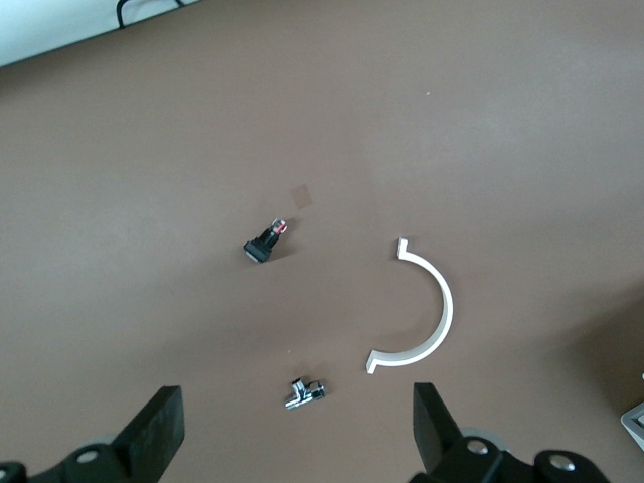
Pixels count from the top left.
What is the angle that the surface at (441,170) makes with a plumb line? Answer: Around 90 degrees
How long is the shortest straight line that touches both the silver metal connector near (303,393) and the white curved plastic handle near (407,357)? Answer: Around 7.1cm
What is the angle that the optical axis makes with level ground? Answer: Around 82 degrees
